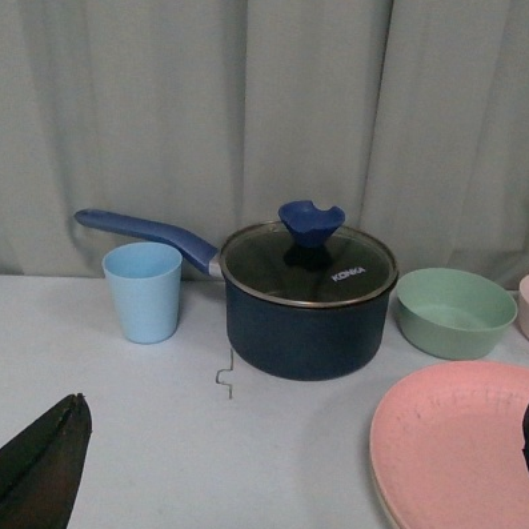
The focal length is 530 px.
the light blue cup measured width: 6 cm.
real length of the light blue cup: 10 cm.
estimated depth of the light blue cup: 53 cm.
